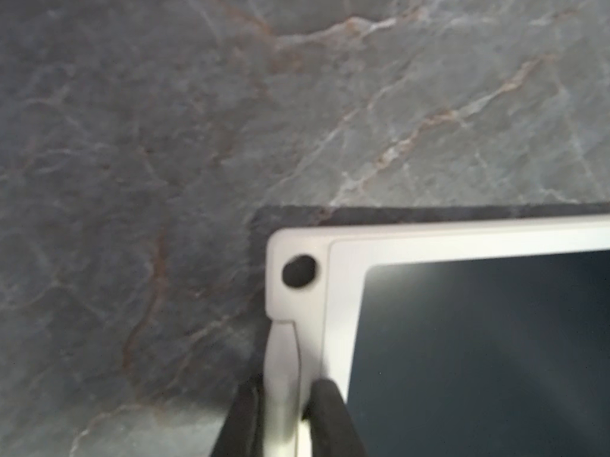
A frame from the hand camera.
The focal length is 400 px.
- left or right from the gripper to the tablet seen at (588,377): right
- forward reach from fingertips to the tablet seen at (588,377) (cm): 1
